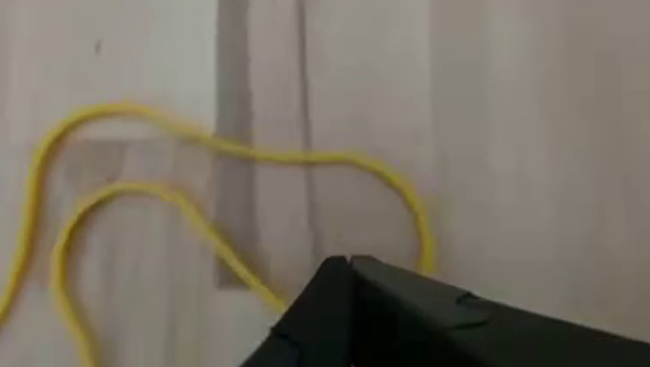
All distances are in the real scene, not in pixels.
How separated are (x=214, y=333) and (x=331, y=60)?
0.188 feet

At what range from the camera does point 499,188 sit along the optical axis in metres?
0.107

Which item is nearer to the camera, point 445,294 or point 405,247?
point 445,294

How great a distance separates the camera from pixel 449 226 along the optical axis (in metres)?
0.107

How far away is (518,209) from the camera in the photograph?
0.106m

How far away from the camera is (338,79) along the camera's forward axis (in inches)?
4.30

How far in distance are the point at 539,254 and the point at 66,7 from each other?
0.105m

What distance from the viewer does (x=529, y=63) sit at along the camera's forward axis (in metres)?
0.108

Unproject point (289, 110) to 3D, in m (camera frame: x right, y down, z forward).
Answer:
(-0.007, -0.014, 0.109)

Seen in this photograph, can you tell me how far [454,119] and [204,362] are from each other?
6.7cm

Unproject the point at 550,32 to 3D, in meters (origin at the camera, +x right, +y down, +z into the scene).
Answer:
(0.042, -0.028, 0.108)

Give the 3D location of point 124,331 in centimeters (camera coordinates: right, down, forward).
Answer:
(-3.9, 2.9, 10.8)

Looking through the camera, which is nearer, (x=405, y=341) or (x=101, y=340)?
(x=405, y=341)

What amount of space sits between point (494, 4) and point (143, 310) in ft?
0.294

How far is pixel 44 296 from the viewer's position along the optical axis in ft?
0.358

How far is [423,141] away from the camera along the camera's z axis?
108 millimetres

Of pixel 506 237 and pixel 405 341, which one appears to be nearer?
pixel 405 341

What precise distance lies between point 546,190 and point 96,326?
0.090m

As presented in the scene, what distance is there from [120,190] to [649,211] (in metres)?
0.099

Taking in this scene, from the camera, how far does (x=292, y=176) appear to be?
0.109m

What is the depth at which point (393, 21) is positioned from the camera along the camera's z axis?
0.109 m
